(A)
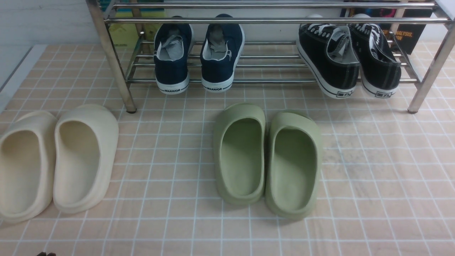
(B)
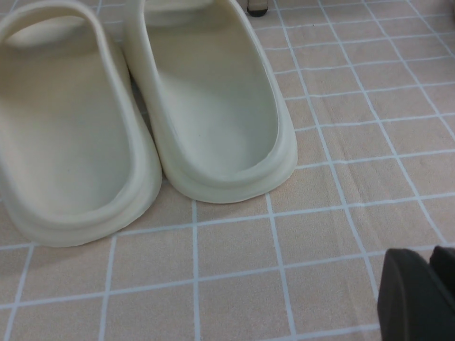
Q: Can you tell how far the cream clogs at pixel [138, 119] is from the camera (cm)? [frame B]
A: 30.3 centimetres
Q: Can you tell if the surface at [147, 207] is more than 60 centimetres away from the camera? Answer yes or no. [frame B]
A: no
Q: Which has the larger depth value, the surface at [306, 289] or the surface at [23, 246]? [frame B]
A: the surface at [23, 246]
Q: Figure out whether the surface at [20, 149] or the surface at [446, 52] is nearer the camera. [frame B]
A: the surface at [20, 149]
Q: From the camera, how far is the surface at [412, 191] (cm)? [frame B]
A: 27.5 centimetres
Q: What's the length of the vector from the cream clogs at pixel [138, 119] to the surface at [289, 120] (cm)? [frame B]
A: 10.5 centimetres
